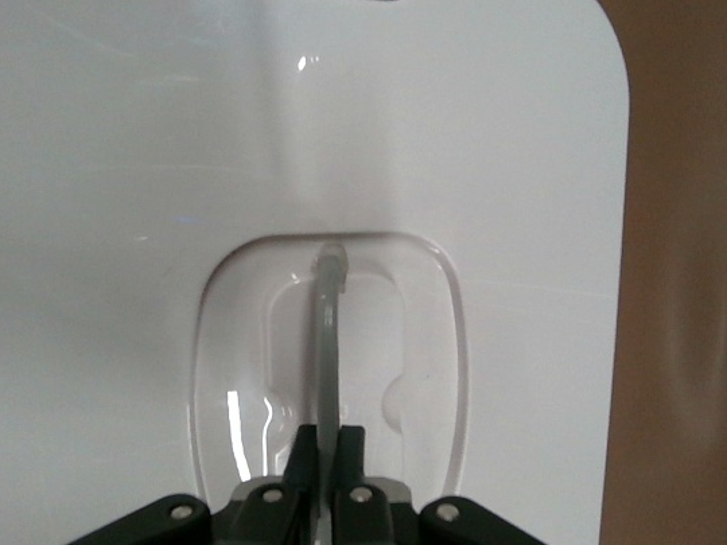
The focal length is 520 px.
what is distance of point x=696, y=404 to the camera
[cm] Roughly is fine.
55

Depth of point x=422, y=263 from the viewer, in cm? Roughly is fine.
18

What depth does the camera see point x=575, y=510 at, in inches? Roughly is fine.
8

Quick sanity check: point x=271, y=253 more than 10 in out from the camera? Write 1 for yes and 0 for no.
0

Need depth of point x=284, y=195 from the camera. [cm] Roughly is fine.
17

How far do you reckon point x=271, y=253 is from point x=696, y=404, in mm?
559

